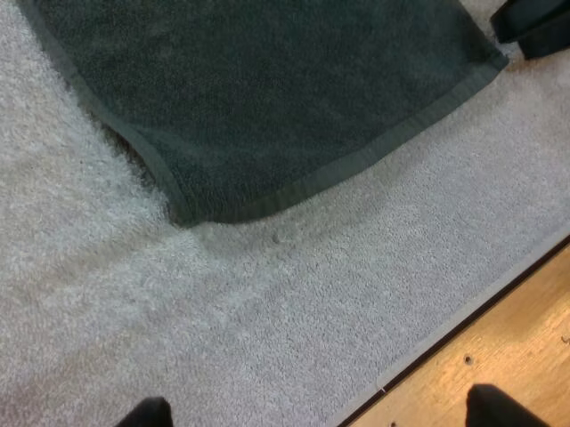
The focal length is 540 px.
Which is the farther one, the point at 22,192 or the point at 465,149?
the point at 465,149

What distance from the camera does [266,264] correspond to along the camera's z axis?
12.29 inches

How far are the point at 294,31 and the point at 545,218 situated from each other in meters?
0.22

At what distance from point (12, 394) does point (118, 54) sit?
188 mm

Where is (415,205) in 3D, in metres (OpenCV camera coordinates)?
(0.078, -0.012, 0.359)

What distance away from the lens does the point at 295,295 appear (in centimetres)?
31.4

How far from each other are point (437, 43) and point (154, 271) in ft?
0.86

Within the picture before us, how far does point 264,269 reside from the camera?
31.1cm

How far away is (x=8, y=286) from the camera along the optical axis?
0.865ft

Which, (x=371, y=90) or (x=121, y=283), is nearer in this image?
(x=121, y=283)

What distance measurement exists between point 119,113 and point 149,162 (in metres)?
0.03

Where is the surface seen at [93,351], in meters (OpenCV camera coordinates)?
(-0.100, 0.064, 0.270)

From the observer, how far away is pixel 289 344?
12.01 inches

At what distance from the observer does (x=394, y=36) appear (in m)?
0.39

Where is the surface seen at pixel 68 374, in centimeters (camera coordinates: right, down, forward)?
(-11.0, 7.3, 26.3)

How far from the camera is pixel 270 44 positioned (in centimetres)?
34.8

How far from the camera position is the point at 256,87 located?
33.7cm

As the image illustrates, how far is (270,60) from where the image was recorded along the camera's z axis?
1.133 ft

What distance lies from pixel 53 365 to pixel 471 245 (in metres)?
0.26

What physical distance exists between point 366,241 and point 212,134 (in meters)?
0.11
